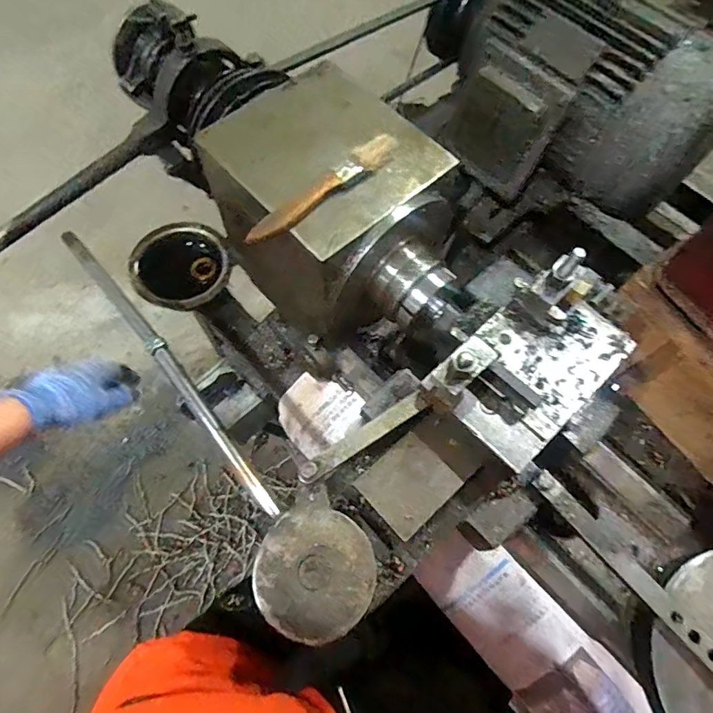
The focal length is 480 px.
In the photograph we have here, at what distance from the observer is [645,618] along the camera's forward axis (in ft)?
1.35

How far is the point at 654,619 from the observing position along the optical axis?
1.329ft

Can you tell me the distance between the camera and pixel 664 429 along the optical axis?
0.61 metres

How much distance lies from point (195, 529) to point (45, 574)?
14.59 inches

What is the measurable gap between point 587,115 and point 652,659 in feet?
1.75

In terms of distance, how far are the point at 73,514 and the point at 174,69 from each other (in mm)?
1176

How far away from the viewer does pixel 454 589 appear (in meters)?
0.53

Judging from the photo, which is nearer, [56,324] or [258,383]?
[258,383]

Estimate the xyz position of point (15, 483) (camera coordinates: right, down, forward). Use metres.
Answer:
(-0.887, 0.331, 1.242)

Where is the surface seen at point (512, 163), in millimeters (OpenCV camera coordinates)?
(184, -227, 561)

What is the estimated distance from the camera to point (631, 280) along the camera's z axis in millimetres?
530

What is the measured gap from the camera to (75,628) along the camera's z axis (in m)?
1.14

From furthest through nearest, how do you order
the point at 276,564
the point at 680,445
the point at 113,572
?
1. the point at 113,572
2. the point at 680,445
3. the point at 276,564

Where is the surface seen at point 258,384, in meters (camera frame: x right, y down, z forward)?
(-0.136, 0.039, 0.659)

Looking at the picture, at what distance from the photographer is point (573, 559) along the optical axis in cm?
46.4

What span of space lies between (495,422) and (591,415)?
130 mm

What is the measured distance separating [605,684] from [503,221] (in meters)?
0.54

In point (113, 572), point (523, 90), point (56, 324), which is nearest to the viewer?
point (523, 90)

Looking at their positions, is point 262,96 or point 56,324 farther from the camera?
point 56,324

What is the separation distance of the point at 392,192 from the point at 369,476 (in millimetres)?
248

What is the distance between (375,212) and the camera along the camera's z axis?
386 millimetres

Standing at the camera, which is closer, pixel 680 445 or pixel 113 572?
pixel 680 445

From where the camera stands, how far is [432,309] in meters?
0.43
